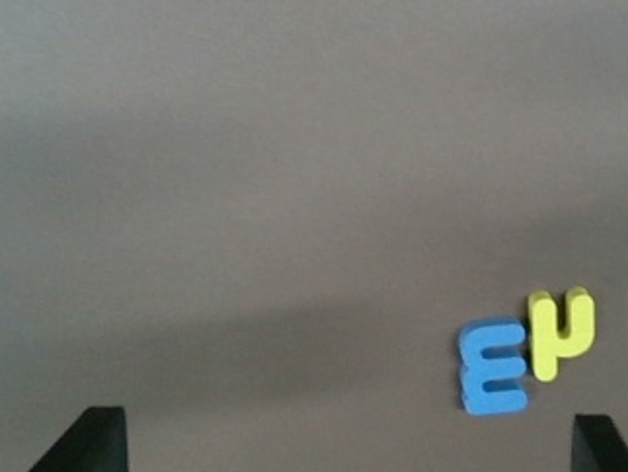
Query: From the camera, how far is the spot at pixel (433,414)? Answer in millimeters. Just the number.
Result: 300
Query: please estimate depth for the spot at pixel (627,336)
Answer in millimeters. Just the number.
Result: 287
Query: Distance from camera to the spot at pixel (486,235): does it exceed 530 millimeters?
Result: no
Query: Let me know the depth of the spot at pixel (305,168). Answer in millimeters. Just the number.
Result: 271
